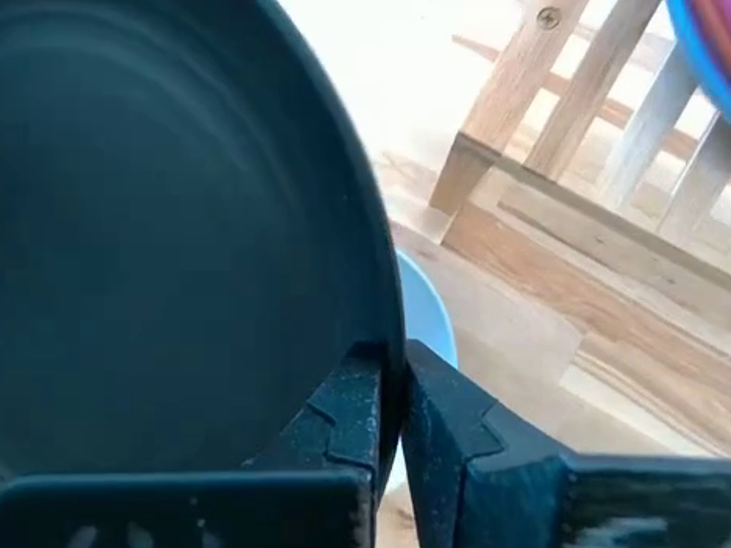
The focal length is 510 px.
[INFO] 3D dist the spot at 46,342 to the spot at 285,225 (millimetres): 94
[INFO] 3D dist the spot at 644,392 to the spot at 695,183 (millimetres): 211
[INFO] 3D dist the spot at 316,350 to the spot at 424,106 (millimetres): 288
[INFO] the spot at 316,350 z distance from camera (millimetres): 130
